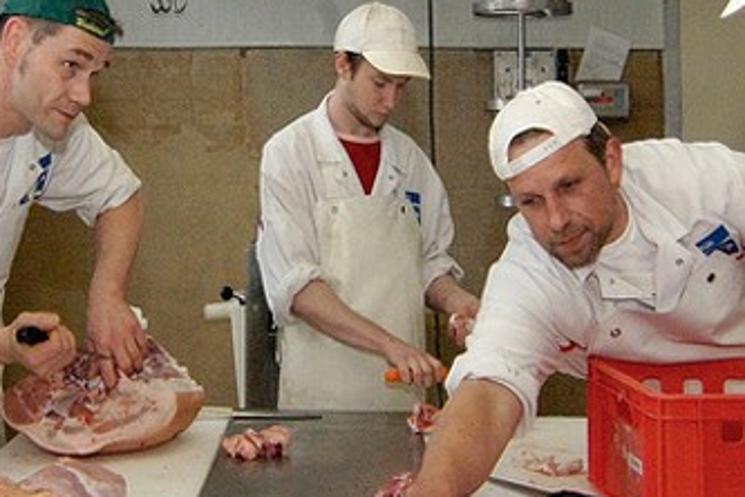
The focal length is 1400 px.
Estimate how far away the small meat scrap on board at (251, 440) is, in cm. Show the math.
Endpoints: (220, 447), (291, 437)
Real size ≈ 16.1 cm
Size in the image = √((291 - 220)² + (447 - 437)²) = 72 px
Distance from the camera = focal length · real size / size in the image = 1400 · 16.1 / 72 = 313.1 cm
